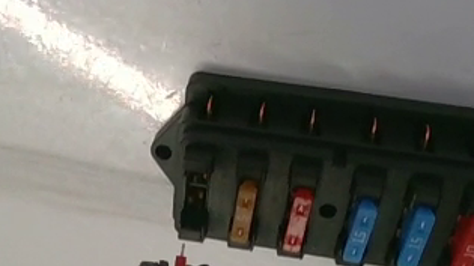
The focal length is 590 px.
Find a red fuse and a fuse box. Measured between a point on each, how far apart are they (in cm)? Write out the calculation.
Red fuse: pixel (294, 236), depth: about 17.1 cm
Fuse box: pixel (354, 178), depth: about 16.6 cm
Difference in the image plane: about 2.3 cm
Depth difference = 17.1 - 16.6 = 0.5 cm
Total distance = sqrt(difference in the image plane^2 + depth difference^2) = sqrt(2.3^2 + 0.5^2) = 2.4 cm
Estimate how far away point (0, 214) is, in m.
0.234
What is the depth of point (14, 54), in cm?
19.4
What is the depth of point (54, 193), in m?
0.223
